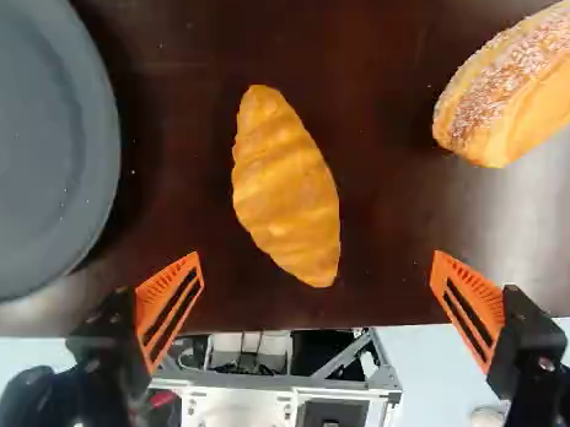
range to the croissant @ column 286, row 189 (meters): 0.174
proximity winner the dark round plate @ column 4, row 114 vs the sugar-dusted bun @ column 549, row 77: sugar-dusted bun
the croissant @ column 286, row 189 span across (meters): 0.064
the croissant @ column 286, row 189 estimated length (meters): 0.118
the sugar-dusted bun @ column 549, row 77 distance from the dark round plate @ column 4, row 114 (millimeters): 340
